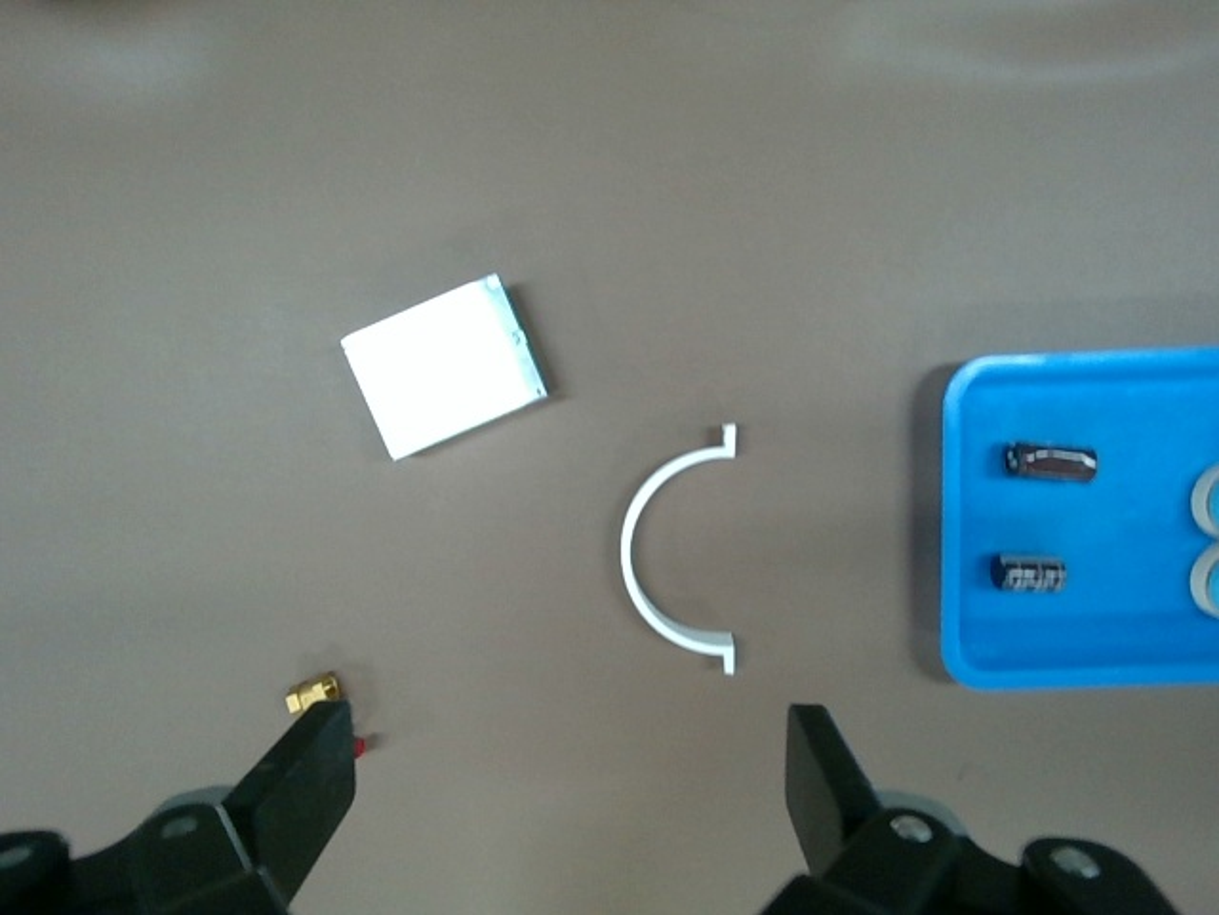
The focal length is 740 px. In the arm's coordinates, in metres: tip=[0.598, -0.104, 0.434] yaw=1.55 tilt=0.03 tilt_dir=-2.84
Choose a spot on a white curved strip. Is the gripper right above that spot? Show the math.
White curved strip: at (713, 643)
Where the gripper would land: (609, 508)
Gap right in the image ≈ 0.082 m
Gap up in the image ≈ -0.108 m
Image right, in the arm's axes = (cos(yaw), sin(yaw)) = (cos(1.55), sin(1.55)) = (0.021, 1.000)
Image up, in the arm's axes = (-sin(yaw), cos(yaw)) = (-1.000, 0.021)
Move = gap right * image right + gap up * image up = 0.082 * (0.021, 1.000) + (-0.108) * (-1.000, 0.021) = (0.110, 0.080) m
Goal = tip + move = (0.598, -0.104) + (0.110, 0.080) = (0.708, -0.024) m
Length of the move = sqrt(0.110^2 + 0.080^2) = 0.136 m
Lined up (within 0.02 m)? 0.136 >= 0.02, so no
